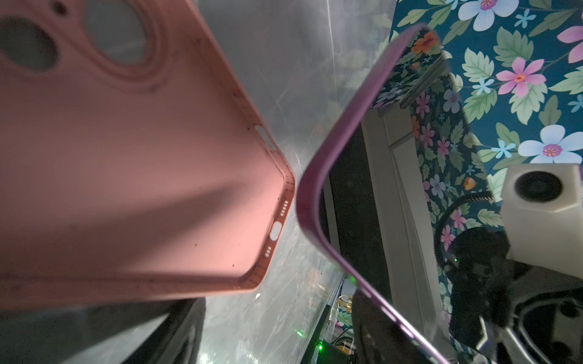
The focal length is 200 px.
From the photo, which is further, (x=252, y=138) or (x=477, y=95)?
(x=477, y=95)

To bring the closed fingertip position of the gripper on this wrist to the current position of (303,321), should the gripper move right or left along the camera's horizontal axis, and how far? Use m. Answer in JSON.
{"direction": "right", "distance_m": 0.036}

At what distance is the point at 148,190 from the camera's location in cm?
6.4

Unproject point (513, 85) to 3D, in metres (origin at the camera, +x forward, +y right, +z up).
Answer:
(0.406, 0.466, 0.186)

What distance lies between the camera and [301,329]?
1.005 feet

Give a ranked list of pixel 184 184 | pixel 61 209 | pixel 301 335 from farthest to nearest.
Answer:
pixel 301 335
pixel 184 184
pixel 61 209

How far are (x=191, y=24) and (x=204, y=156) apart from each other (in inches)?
1.58

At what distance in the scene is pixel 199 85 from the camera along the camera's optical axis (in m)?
0.07

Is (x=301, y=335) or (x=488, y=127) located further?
(x=488, y=127)

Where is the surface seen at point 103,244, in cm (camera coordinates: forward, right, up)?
(5.6, -4.9, -1.5)

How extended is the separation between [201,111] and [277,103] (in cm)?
5.5

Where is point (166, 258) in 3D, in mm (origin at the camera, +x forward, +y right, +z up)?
(74, -41, -25)

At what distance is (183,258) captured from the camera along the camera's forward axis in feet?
0.27

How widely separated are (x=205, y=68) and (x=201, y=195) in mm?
44

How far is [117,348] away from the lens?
0.217 feet

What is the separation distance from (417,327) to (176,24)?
0.26m

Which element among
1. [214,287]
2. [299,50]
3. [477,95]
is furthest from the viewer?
[477,95]

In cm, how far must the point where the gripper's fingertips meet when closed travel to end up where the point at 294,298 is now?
16.0

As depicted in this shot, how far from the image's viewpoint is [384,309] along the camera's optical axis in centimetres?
7.8

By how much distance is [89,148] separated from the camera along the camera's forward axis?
4.9 cm

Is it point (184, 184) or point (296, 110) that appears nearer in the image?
point (184, 184)

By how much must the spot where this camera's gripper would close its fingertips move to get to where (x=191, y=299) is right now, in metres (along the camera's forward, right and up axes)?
(-0.012, -0.035, 0.007)

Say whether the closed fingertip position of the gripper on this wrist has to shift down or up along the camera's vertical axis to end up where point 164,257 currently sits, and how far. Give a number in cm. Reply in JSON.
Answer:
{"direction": "up", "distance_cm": 2.7}

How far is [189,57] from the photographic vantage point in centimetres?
6.6

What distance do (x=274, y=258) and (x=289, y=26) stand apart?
146 millimetres

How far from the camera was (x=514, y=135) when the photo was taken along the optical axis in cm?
41.8

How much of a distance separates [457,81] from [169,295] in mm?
622
